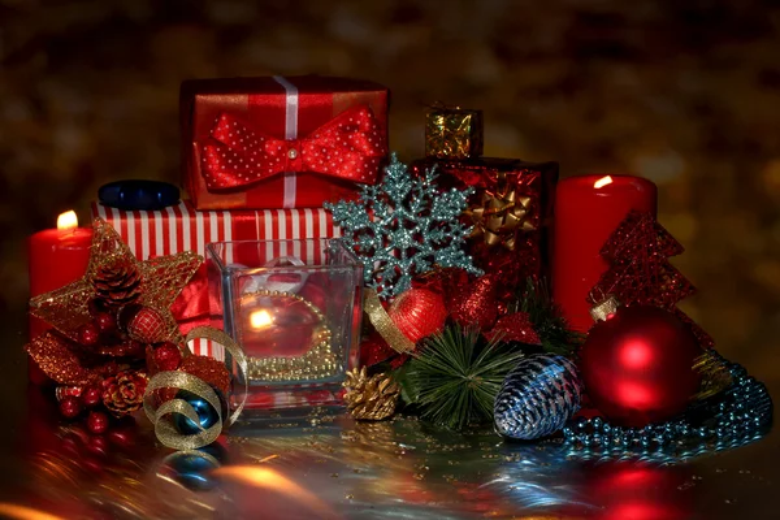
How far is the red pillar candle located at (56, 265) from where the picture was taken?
It's about 120.8 cm away.

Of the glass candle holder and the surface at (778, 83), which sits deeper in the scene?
The surface at (778, 83) is the farther one.

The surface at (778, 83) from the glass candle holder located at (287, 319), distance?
approx 48.2 cm

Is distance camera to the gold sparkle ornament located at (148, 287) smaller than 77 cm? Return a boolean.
false

